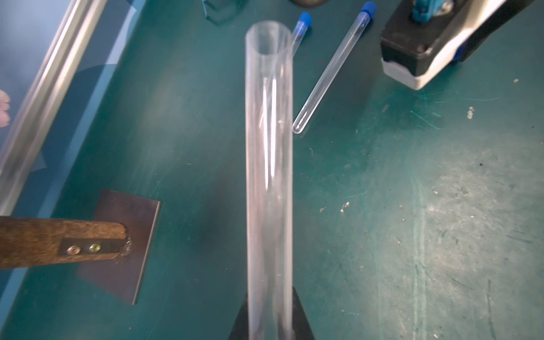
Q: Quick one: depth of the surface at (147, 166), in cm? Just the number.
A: 30.8
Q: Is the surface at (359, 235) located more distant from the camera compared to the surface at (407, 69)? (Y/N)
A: Y
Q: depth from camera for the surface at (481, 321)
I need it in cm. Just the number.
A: 15.4
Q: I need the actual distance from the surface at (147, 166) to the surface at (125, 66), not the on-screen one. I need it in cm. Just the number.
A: 22.4
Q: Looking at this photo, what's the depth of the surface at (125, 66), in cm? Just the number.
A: 37.9
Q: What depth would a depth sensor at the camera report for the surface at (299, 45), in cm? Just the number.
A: 25.6
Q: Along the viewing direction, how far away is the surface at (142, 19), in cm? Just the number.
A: 38.9
